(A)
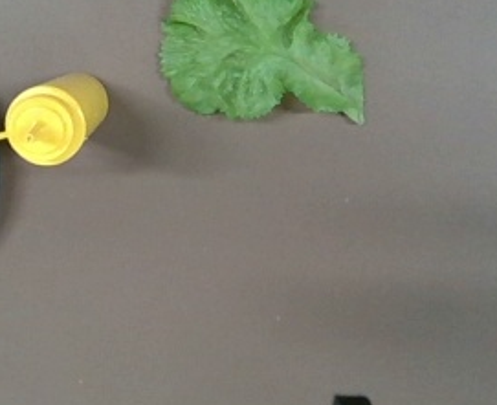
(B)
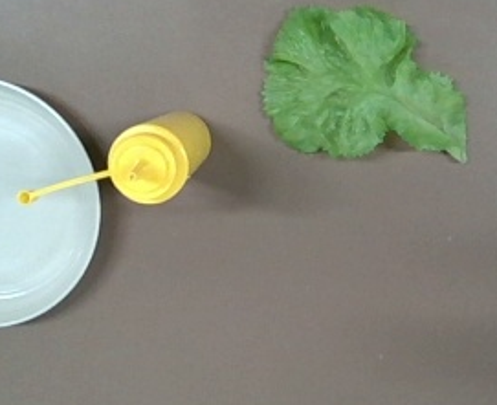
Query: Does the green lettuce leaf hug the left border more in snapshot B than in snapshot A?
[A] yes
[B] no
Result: B
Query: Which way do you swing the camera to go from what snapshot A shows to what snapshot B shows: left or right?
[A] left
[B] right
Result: A
